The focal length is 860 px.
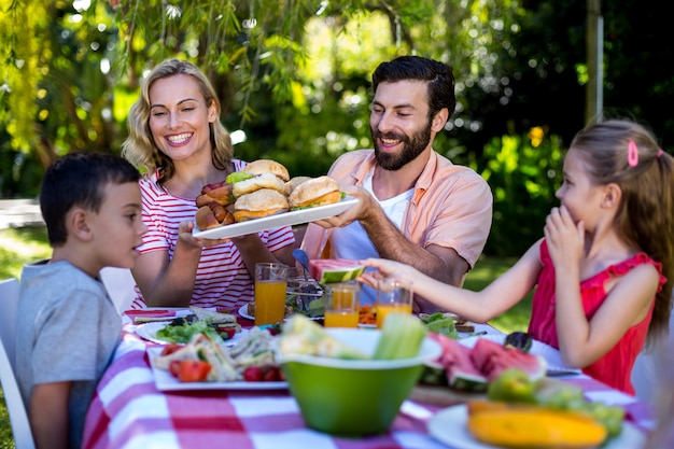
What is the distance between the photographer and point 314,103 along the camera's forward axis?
17.9 metres

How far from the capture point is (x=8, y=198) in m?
20.1

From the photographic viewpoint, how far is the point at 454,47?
27.8 feet

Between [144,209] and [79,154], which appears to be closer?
[79,154]

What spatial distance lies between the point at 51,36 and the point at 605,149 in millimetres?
11835

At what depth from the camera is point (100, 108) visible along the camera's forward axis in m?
15.5

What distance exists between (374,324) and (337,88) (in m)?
17.0

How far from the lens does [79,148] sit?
1645 centimetres

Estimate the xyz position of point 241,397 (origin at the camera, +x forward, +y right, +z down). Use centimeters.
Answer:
(200, -22, 40)

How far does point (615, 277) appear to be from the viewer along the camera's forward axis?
8.38 ft

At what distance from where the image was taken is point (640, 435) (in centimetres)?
172

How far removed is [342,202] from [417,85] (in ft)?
3.76

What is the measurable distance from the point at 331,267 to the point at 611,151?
91cm

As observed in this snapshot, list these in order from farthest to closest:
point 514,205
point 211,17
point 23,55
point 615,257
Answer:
point 514,205 → point 23,55 → point 211,17 → point 615,257

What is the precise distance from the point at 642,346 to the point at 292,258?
172 centimetres

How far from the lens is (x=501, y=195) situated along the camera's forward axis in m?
11.8

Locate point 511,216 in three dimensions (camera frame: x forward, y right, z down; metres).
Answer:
(11.84, 2.42, -0.10)

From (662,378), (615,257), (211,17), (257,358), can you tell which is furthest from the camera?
(211,17)

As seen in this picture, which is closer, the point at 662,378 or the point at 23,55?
the point at 662,378

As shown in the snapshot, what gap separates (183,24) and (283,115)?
440 inches

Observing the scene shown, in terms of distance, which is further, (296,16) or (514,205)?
(514,205)

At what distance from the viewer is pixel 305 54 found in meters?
5.33

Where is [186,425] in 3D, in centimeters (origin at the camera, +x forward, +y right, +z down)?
(179, -31, 42)
